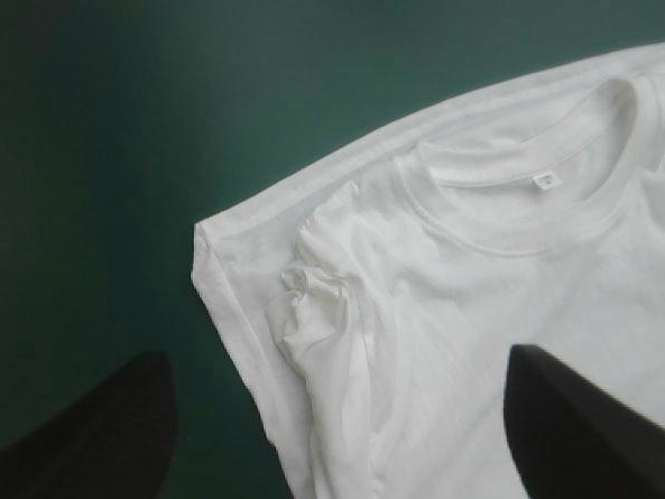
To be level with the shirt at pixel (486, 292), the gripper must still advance 0.236 m.
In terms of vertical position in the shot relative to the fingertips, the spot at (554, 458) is further down.
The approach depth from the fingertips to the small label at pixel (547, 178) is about 0.279 m.
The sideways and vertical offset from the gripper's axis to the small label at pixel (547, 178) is 0.150 m to the right and 0.025 m down.
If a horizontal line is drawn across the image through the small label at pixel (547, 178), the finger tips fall below it.
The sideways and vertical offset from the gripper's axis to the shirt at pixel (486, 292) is 0.102 m to the right and 0.093 m down.
